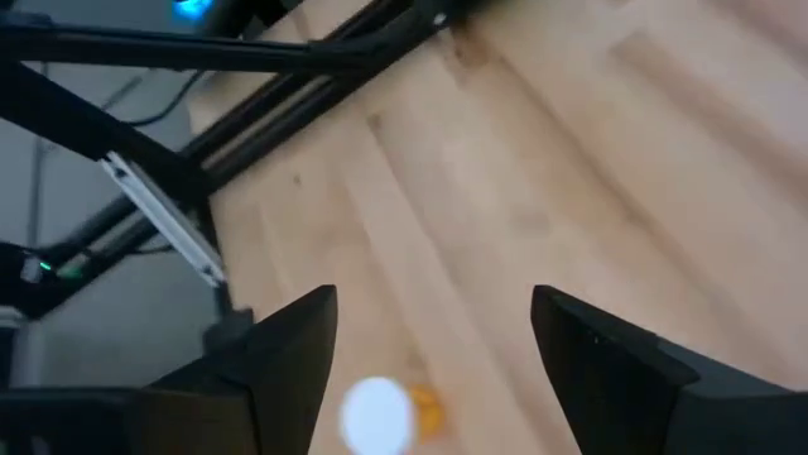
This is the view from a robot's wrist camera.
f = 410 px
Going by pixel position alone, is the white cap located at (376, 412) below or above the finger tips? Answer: below
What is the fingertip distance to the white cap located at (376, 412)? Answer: around 0.157 meters
